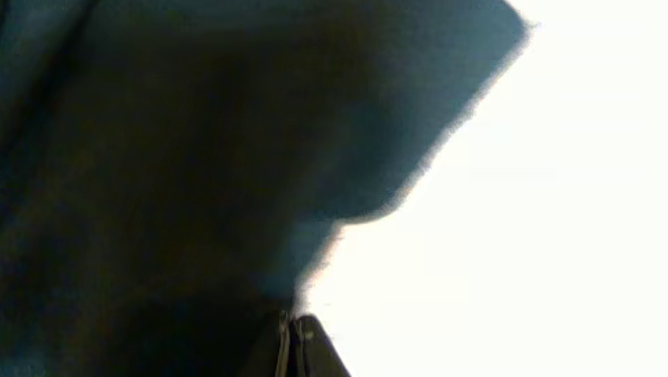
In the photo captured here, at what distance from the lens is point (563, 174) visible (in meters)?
0.115

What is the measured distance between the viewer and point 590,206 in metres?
0.118

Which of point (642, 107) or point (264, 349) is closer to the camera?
point (264, 349)

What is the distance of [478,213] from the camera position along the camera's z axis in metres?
0.117

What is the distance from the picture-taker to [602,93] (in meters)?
0.110

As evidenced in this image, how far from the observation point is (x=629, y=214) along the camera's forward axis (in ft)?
0.391

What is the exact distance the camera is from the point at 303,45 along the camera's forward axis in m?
0.099

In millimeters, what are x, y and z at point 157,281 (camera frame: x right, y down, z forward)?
(-44, 23, 108)

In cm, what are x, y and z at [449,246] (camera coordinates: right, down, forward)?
(2.9, 1.5, 11.9)

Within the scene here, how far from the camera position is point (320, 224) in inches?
4.48

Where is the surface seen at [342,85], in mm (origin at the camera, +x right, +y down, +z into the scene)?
(2, -23, 100)

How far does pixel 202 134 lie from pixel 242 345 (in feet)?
0.185

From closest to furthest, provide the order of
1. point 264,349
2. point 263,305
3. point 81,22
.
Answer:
point 264,349 < point 81,22 < point 263,305

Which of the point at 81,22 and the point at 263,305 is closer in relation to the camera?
the point at 81,22

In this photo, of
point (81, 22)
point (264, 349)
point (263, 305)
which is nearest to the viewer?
point (264, 349)

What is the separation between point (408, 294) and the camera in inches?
4.80

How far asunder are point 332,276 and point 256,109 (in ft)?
0.156

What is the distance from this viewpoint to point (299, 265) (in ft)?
0.382

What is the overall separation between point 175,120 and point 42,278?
0.174 feet

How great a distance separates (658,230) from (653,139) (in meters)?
0.024

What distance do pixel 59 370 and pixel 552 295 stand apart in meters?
0.130

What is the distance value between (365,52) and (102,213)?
7.3 cm
